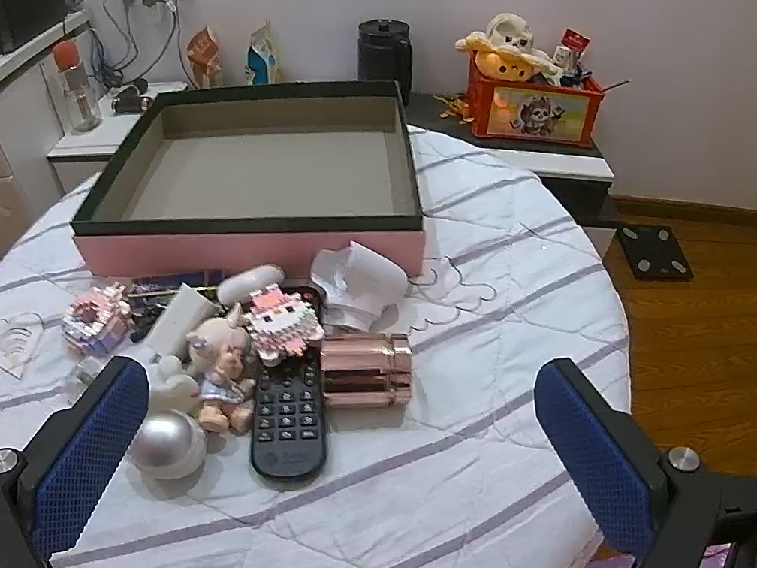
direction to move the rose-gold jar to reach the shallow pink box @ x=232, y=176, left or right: left
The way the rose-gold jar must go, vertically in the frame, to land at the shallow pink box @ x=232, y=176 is up.
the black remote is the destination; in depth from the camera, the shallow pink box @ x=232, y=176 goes closer
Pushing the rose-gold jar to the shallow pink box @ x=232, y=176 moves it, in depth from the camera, farther
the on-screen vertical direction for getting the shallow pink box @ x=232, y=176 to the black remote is down
